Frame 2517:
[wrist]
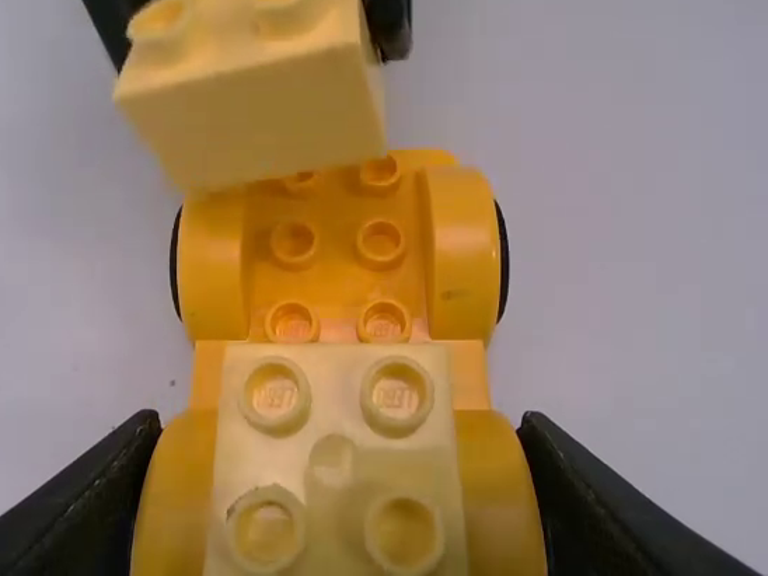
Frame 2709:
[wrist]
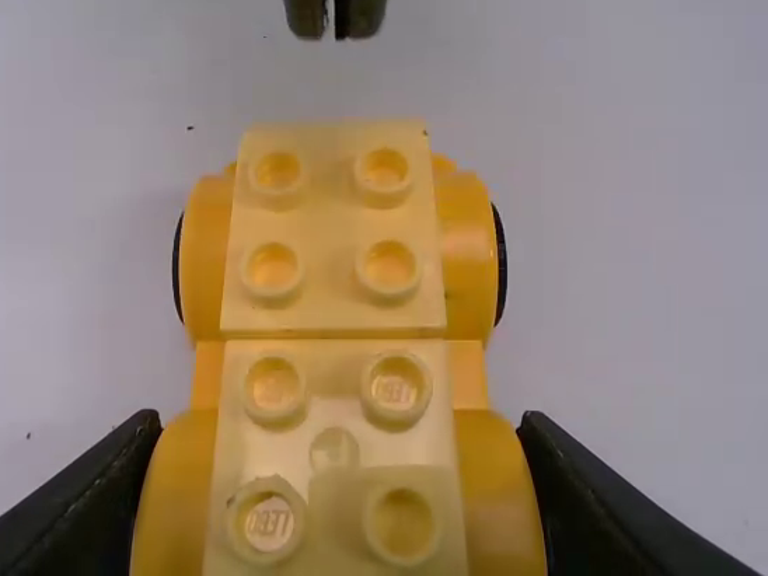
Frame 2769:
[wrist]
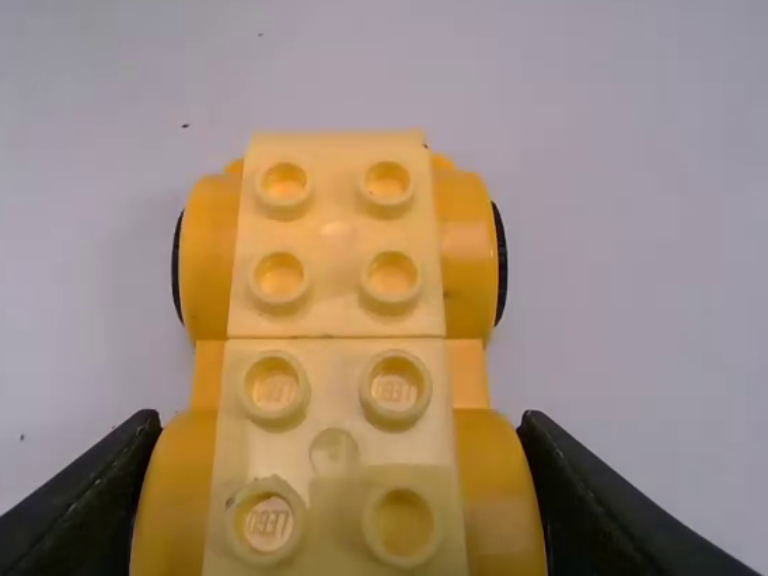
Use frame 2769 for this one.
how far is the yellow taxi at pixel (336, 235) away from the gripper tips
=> 4 centimeters.
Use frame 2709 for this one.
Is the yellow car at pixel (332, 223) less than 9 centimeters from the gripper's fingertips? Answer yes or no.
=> Yes.
